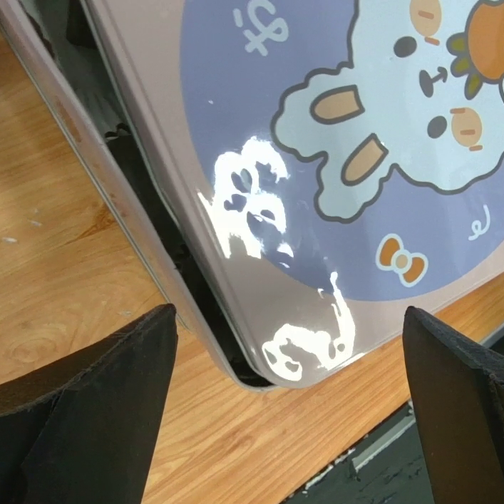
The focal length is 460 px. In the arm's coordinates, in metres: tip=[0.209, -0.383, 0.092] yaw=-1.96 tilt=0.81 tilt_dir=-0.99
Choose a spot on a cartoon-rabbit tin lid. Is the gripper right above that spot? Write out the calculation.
Cartoon-rabbit tin lid: at (386, 214)
Going straight down, the gripper lands at: (272, 309)
Gap right in the image ≈ 0.046 m
Gap up in the image ≈ 0.030 m
Image right, in the arm's axes = (cos(yaw), sin(yaw)) = (cos(-1.96), sin(-1.96)) = (-0.379, -0.925)
Image up, in the arm's axes = (-sin(yaw), cos(yaw)) = (0.925, -0.379)
Move = gap right × image right + gap up × image up = 0.046 × (-0.379, -0.925) + 0.030 × (0.925, -0.379) = (0.010, -0.054) m
Goal = tip + move = (0.209, -0.383) + (0.010, -0.054) = (0.219, -0.437) m
Distance to move = √(0.010² + (-0.054)²) = 0.055 m
Lined up (within 0.02 m)? 0.055 ≥ 0.02, so no
